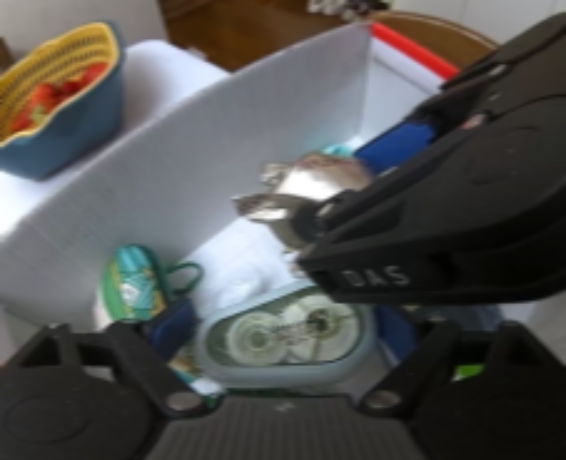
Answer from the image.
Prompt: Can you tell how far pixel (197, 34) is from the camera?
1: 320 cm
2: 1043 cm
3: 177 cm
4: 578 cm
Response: 3

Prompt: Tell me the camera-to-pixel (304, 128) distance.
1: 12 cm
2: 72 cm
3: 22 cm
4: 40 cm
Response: 3

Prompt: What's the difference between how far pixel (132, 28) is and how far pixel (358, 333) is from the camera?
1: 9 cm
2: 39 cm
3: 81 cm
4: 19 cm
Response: 3

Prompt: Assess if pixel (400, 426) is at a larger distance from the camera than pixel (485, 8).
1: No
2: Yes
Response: 1

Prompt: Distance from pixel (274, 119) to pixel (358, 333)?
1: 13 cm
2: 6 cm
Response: 1

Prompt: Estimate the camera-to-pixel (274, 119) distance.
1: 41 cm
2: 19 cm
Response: 2

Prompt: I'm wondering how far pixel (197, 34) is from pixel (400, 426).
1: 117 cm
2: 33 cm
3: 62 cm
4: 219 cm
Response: 4

